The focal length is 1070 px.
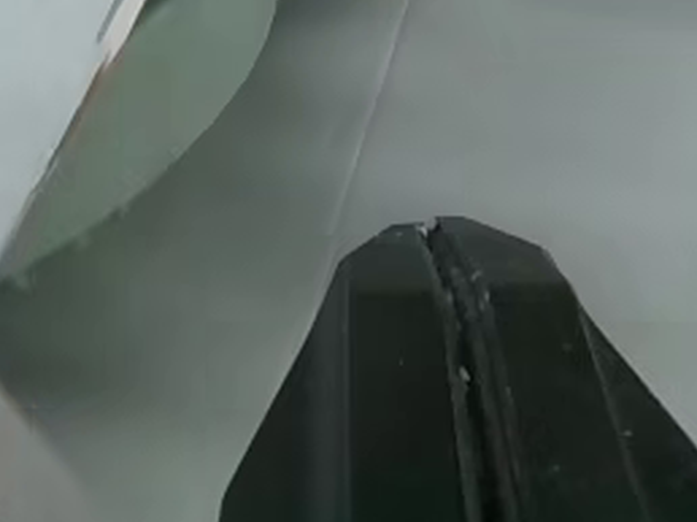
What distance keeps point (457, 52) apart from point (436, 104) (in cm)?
1.6

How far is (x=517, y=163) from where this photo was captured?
0.213 metres

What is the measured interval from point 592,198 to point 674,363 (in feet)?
0.128

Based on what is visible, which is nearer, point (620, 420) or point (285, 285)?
point (620, 420)

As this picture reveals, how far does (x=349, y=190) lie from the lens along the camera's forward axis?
0.216 metres

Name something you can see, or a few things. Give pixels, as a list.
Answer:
- pale green curve (190, 74)

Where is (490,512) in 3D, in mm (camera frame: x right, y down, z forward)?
(8, 14, 62)

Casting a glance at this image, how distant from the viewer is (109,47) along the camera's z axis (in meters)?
0.128

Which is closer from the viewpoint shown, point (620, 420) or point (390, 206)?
point (620, 420)

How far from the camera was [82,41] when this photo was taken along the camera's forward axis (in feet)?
0.419

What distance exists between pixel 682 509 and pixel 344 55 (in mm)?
186

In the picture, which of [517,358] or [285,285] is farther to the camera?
[285,285]

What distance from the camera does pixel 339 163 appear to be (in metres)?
0.220

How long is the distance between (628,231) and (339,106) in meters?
0.068

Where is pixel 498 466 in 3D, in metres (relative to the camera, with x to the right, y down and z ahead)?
(0.009, 0.012, 0.063)

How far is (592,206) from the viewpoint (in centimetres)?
20.4

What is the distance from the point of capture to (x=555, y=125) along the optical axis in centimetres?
21.8

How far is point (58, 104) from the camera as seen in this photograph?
119 millimetres
